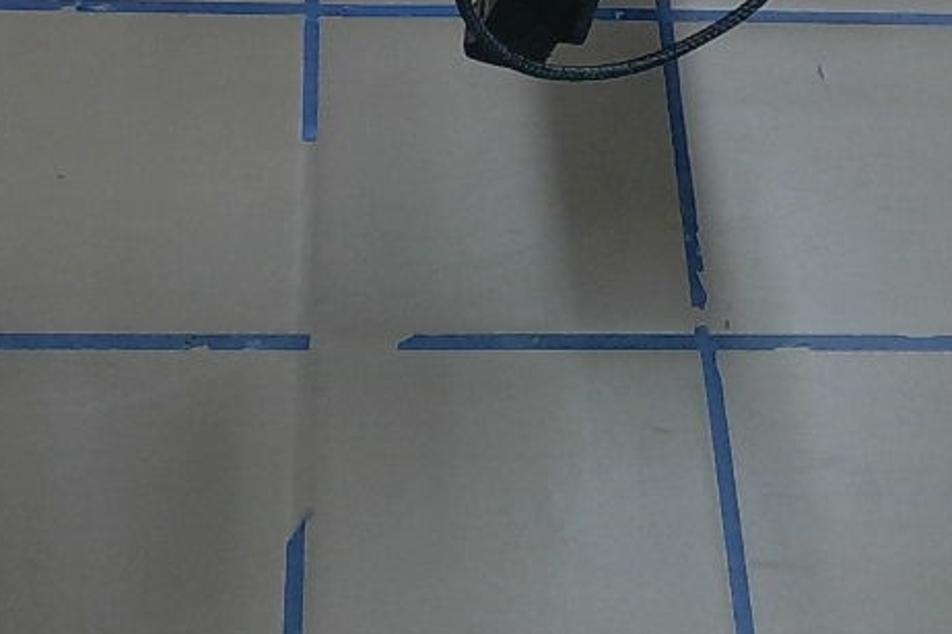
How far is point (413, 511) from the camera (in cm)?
80.3
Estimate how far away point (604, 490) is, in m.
0.82
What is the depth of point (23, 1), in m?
0.96
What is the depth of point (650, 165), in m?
0.93
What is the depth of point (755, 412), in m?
0.84
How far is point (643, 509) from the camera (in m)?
0.81
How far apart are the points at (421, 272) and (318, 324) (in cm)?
7.1
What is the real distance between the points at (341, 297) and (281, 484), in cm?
12.0
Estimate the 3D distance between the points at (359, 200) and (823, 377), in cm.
30.1
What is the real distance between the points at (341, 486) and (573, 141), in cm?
27.1
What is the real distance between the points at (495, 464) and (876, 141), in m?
0.34
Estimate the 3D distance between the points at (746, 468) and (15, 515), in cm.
41.3
